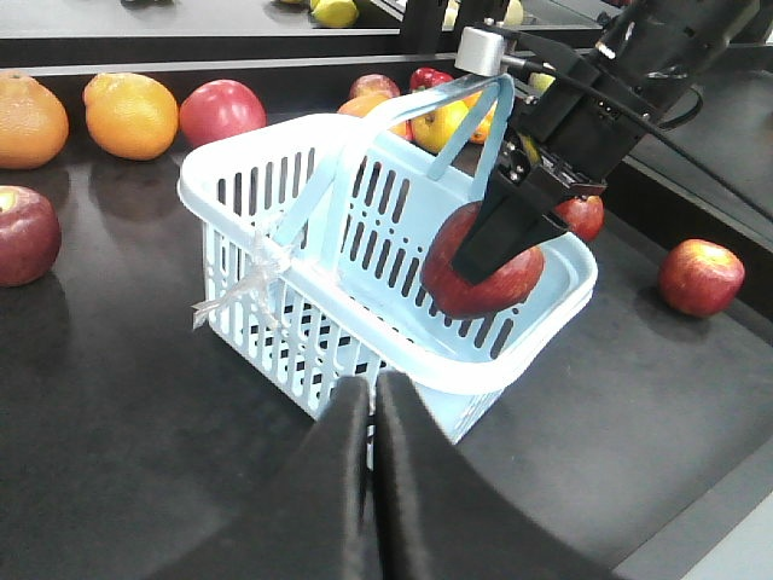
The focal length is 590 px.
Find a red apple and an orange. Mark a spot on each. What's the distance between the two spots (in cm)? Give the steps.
Red apple: at (702, 274), depth ≈ 62.1 cm
Orange: at (33, 117), depth ≈ 58.7 cm
Gap in the image plane ≈ 69.3 cm
Depth gap = 62.1 − 58.7 = 3.4 cm
Total distance = √(gap in the image plane² + depth gap²) = √(69.3² + 3.4²) = 69.4 cm
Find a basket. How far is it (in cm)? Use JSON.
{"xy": [366, 241], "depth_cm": 55.8}
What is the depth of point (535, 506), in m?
0.437
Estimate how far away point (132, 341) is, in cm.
47.6
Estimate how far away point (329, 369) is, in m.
0.402
